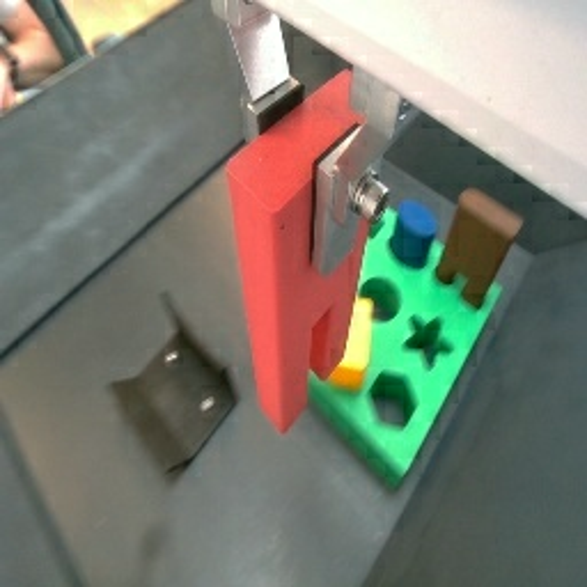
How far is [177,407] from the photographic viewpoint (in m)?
0.453

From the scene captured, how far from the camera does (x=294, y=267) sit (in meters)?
0.143

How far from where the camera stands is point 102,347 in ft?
1.661

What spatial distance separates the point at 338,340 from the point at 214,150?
504 mm

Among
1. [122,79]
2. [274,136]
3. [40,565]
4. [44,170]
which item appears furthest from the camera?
[122,79]

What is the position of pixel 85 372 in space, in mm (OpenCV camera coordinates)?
(-277, 82, 490)

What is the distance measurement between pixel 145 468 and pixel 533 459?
412mm

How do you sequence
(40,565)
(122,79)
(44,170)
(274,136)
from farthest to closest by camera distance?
1. (122,79)
2. (44,170)
3. (40,565)
4. (274,136)

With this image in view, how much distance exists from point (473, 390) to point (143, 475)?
406mm

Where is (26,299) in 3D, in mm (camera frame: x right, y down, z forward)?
(-383, 7, 521)

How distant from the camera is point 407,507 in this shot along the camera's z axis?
38.2 centimetres

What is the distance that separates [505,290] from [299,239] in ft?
1.595

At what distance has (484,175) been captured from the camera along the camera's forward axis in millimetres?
537

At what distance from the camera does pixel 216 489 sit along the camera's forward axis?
1.355 ft

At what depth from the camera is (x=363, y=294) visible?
483 millimetres

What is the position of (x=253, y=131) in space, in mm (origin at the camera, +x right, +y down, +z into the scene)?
(-12, -44, 130)

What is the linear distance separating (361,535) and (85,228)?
51.2 cm

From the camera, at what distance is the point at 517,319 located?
0.464 meters

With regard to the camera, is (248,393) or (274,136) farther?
(248,393)

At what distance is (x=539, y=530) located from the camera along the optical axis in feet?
0.934

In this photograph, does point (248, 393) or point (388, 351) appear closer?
point (388, 351)

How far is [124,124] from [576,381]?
26.02 inches

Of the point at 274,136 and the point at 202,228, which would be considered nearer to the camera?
the point at 274,136
